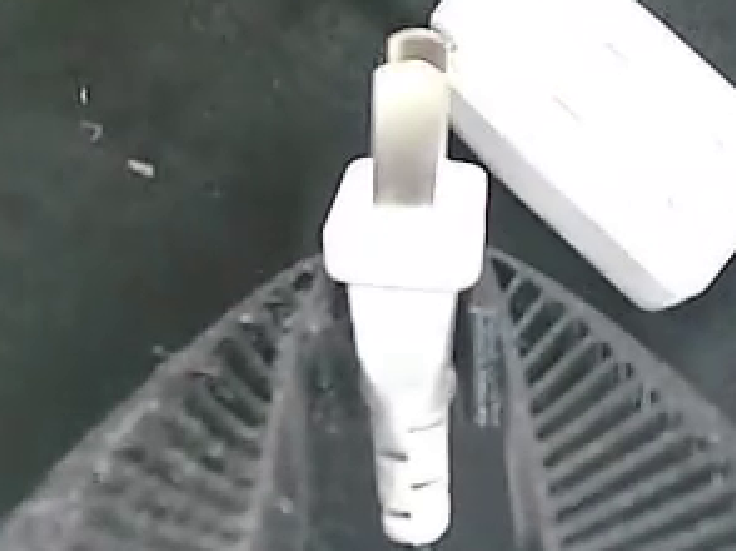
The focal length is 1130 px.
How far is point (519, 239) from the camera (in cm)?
17.2
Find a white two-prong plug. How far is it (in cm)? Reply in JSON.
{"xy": [411, 211], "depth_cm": 11.4}
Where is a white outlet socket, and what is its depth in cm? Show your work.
Position in the image: (617, 131)
Endpoints: (524, 199), (672, 33)
Apparent size = √((672 − 524)² + (199 − 33)²) = 222 px
Actual size ≈ 3.2 cm
Depth = focal length × actual size ÷ apparent size = 1130 × 3.2 ÷ 222 = 16.3 cm
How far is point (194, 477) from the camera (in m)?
0.092
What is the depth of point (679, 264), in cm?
15.4
